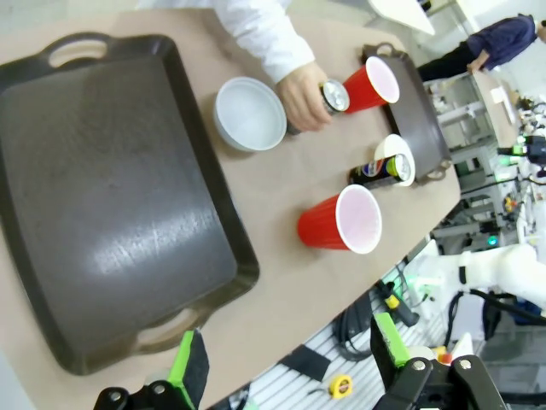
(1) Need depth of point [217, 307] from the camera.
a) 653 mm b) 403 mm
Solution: b
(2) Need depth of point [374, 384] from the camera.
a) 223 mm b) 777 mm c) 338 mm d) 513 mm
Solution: b
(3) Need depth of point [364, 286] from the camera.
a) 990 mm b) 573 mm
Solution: b
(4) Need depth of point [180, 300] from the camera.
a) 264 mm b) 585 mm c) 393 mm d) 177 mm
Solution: c
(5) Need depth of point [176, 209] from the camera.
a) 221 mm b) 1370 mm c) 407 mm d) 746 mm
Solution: c
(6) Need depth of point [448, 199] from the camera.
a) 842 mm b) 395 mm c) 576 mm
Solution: a
